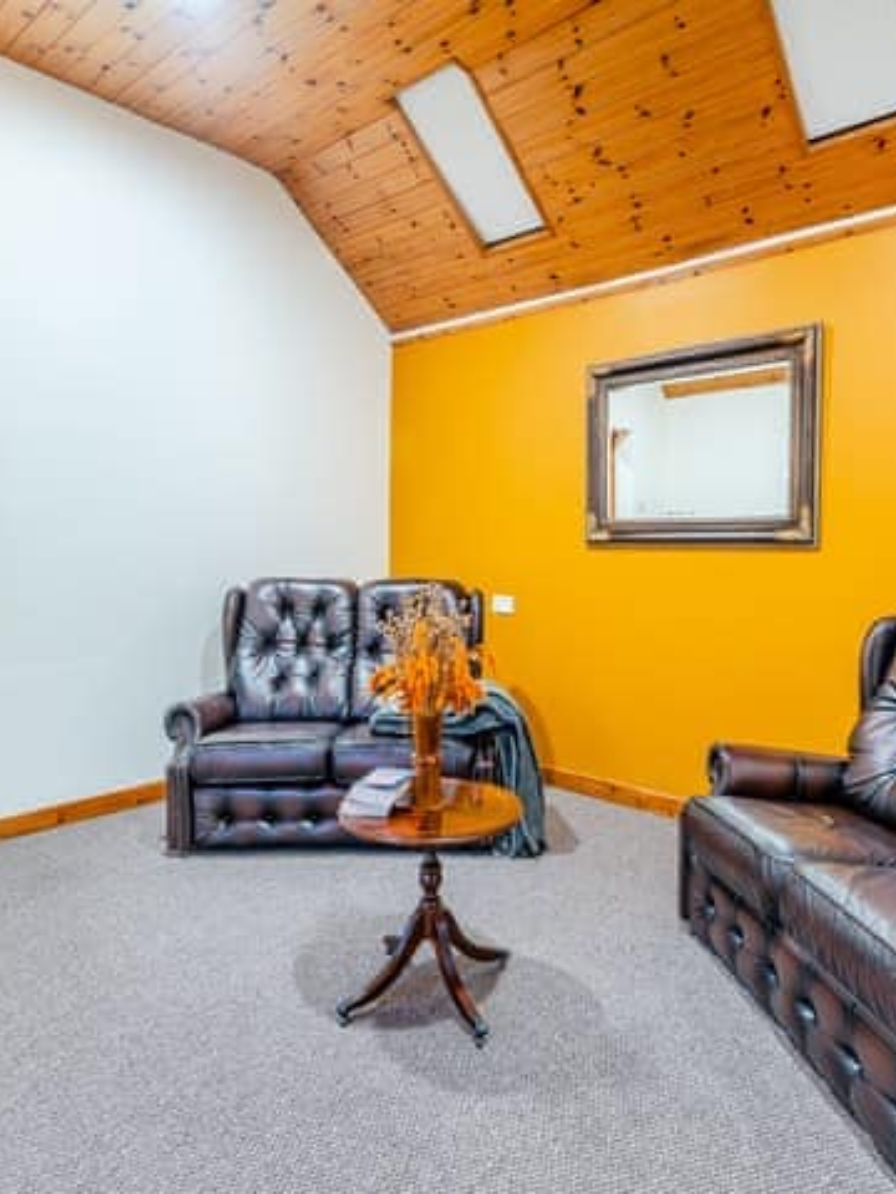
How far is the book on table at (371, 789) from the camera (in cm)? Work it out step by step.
Edges: (341, 798), (408, 798)
True span ≈ 20.3 cm
Span in the image = 408 - 341 = 67 px
Focal length ≈ 820 px
Depth = focal length · true span / span in the image = 820 · 20.3 / 67 = 248.4 cm
